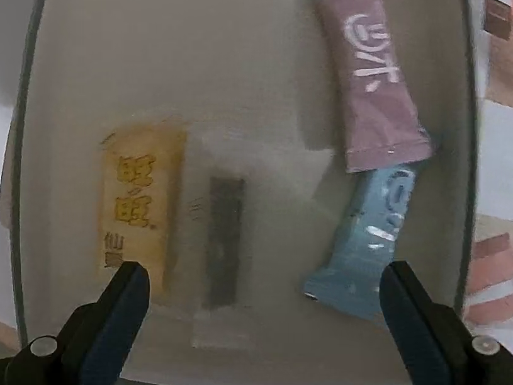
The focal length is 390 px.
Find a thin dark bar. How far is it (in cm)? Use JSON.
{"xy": [225, 235], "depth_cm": 18.1}
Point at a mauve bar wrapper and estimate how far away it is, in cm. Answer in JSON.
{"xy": [377, 71], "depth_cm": 16.4}
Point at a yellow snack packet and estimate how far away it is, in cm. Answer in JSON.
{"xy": [141, 197], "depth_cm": 16.8}
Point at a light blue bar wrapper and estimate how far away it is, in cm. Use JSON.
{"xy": [368, 235], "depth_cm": 16.6}
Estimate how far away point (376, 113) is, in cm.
16.4
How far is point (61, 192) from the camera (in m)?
0.184
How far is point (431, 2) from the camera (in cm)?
18.0
